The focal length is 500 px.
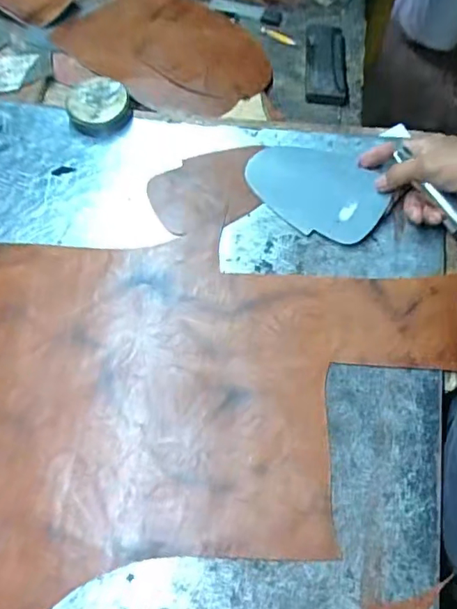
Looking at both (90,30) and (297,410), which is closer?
(297,410)

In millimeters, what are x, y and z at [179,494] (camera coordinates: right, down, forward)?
(-43, 166, 423)

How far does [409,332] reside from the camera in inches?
19.18

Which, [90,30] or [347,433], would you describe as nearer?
[347,433]

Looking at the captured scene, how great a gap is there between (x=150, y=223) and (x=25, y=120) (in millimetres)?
232

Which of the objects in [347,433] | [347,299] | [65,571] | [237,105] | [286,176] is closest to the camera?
[65,571]

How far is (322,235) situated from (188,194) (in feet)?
0.522

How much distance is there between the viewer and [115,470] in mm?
432

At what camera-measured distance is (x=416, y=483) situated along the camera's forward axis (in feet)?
1.395

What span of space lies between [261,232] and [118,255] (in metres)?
0.158

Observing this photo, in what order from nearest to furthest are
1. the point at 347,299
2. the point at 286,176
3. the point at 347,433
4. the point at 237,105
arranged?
the point at 347,433
the point at 347,299
the point at 286,176
the point at 237,105

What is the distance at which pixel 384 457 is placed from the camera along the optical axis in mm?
438

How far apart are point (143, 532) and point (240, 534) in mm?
82

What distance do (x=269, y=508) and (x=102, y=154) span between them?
1.491 feet

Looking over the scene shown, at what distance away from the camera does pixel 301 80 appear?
698 mm

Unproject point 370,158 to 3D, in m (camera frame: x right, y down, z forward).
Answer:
(0.158, -0.161, 0.567)

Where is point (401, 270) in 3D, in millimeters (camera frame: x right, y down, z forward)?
(180, -35, 523)

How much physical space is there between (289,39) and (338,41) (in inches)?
2.81

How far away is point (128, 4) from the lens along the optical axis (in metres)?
0.771

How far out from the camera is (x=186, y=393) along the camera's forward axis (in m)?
0.469

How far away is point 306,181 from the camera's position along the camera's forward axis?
57.2 cm

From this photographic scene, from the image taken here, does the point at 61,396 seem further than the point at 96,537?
Yes

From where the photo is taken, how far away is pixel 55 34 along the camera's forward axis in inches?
29.00
